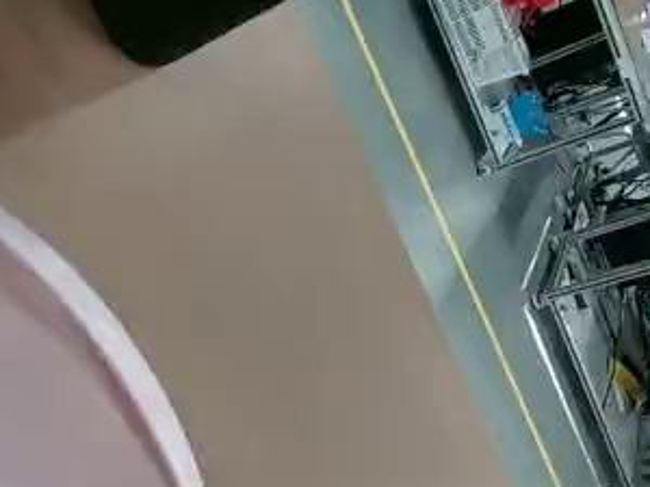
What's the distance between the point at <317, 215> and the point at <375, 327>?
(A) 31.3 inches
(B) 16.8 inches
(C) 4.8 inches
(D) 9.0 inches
(C)

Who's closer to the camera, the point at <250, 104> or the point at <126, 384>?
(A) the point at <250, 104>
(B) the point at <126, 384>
(B)

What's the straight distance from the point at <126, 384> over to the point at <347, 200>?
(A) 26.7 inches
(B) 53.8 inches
(A)

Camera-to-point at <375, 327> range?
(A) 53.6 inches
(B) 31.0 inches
(B)

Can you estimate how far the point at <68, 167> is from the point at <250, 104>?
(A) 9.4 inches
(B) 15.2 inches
(A)

